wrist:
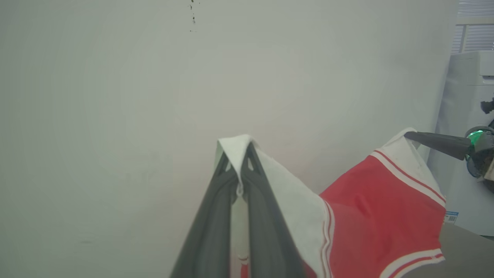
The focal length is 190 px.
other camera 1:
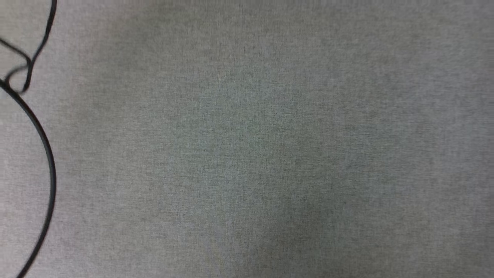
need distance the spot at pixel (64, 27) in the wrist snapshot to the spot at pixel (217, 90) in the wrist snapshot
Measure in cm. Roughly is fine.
24 centimeters.
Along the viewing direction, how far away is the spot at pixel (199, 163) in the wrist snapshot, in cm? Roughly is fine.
35 centimeters.
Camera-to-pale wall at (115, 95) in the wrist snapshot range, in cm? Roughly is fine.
28 centimeters.
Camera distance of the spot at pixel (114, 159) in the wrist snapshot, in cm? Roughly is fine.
30 centimeters.
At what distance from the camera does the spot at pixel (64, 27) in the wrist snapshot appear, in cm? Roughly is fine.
24 centimeters.
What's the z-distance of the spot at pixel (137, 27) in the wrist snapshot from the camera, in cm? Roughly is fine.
28 centimeters.
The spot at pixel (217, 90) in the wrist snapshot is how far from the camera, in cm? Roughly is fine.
37 centimeters.
